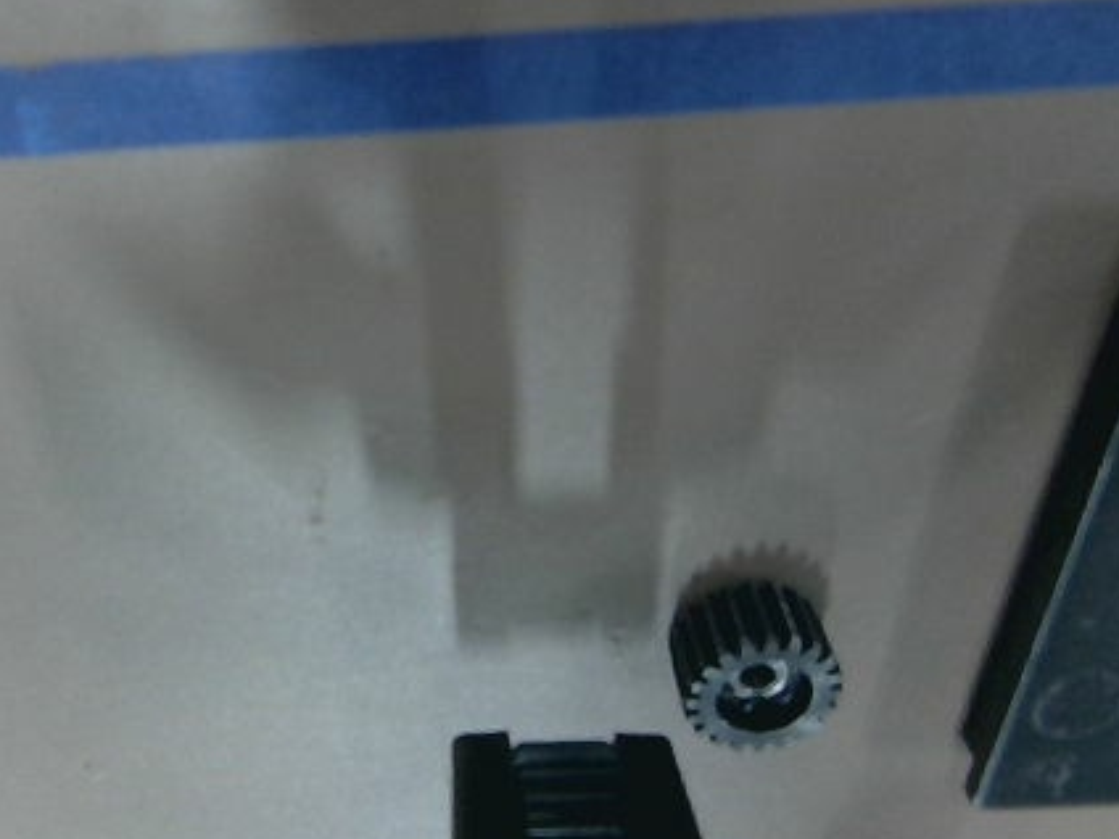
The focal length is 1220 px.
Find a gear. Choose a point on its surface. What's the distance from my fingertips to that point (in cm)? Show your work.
Where the fingertips would meet: at (561, 810), depth ≈ 16.0 cm
Gear: at (756, 663), depth ≈ 16.2 cm
Ahead = object depth - fingertip depth = 16.2 - 16.0 = 0.2 cm
Right of the fingertips ≈ 2.6 cm
Down from the fingertips ≈ -1.9 cm
Straight-line distance = √(ahead² + right² + down²) = √(0.2² + 2.6² + (-1.9)²) = 3.2 cm
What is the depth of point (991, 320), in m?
0.147
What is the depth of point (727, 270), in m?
0.142
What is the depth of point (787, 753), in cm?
18.6
